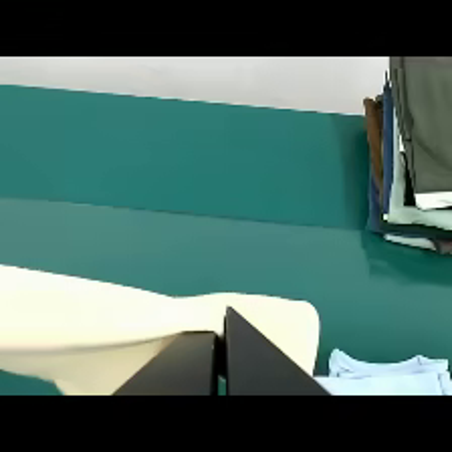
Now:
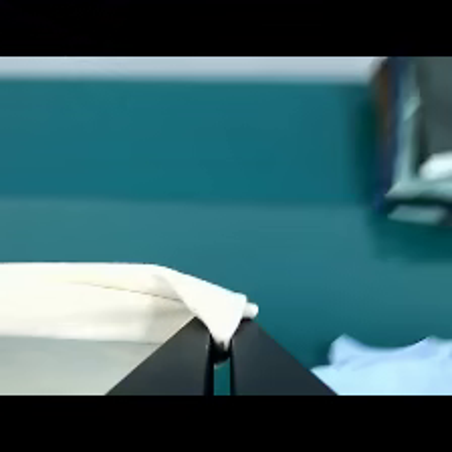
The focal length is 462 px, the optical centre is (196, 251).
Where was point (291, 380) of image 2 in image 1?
on the gripper
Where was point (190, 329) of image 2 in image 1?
on the gripper
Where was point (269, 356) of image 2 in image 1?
on the gripper
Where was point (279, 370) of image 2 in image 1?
on the gripper
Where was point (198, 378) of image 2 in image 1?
on the gripper
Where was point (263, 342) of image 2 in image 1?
on the gripper
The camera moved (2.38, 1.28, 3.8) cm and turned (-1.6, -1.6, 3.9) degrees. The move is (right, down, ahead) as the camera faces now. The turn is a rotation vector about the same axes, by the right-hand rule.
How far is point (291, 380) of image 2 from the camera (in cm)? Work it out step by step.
Same point in image 1: it moves with the camera, so can't triangulate
Estimated depth ≈ 11.3 cm
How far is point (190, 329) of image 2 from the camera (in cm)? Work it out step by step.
Same point in image 1: it moves with the camera, so can't triangulate
Estimated depth ≈ 14.5 cm
